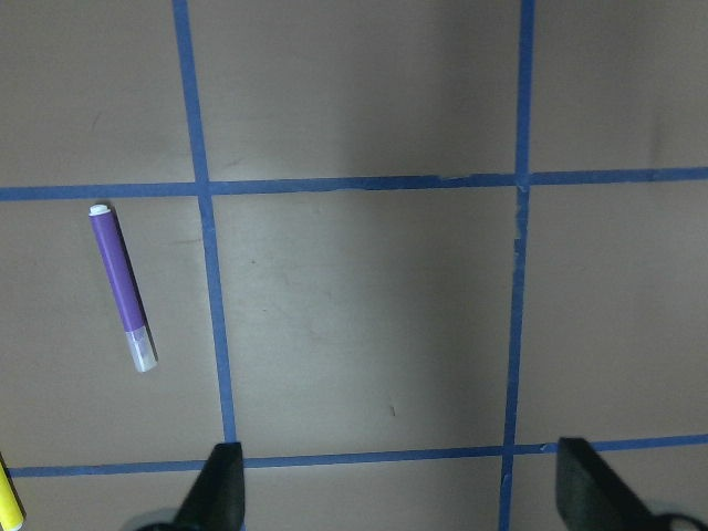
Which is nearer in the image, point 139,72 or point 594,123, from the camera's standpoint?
point 139,72

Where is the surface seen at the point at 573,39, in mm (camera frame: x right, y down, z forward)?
(155, -163, 365)

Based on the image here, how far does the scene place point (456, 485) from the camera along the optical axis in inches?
18.26

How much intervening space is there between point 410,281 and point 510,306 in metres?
0.09

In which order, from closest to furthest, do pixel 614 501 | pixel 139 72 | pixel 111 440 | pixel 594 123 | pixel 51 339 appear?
pixel 614 501, pixel 139 72, pixel 594 123, pixel 51 339, pixel 111 440

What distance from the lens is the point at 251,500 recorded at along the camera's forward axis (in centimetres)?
45.8

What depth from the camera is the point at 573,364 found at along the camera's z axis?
436 mm

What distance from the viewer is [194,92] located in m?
0.36

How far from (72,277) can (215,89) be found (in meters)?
0.18

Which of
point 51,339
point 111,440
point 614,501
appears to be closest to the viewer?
point 614,501

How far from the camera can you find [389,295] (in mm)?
411

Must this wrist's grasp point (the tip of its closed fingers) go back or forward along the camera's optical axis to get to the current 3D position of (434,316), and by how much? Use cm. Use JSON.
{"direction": "forward", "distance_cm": 25.8}

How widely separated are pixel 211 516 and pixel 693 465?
509 millimetres

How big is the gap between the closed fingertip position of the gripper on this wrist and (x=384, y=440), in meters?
0.30

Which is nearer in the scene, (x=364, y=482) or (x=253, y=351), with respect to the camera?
(x=253, y=351)

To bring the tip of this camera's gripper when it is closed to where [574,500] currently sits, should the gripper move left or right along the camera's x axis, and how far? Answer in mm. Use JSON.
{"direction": "right", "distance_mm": 44}

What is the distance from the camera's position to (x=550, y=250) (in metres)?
0.41

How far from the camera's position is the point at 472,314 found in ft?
1.38

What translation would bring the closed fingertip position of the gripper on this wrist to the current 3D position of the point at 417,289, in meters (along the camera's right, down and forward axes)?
(0.036, -0.040, 0.251)

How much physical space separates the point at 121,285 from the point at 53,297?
0.06m

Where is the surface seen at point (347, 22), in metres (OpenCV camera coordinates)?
(-0.006, -0.170, 0.356)

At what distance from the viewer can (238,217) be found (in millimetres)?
389

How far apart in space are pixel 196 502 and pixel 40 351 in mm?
368

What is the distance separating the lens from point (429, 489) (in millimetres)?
464

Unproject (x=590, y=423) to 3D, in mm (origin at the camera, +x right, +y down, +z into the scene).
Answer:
(206, 137, 452)

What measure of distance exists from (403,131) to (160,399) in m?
0.29
